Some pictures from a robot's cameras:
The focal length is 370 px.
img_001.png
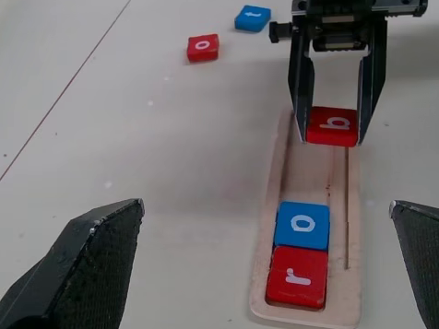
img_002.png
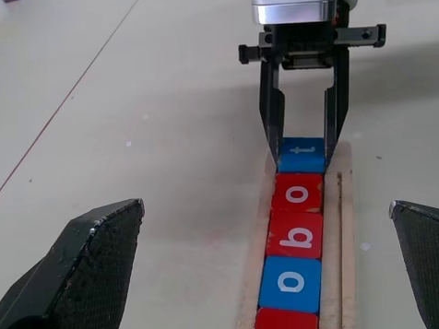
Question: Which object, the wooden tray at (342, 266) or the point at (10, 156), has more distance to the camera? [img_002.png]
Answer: point at (10, 156)

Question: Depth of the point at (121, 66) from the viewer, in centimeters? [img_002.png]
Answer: 39.5

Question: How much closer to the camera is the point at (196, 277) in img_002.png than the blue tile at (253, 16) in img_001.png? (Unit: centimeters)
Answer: 16.6

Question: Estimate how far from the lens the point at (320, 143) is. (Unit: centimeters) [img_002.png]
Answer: 25.0

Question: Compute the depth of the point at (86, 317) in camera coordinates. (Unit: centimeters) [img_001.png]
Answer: 6.6

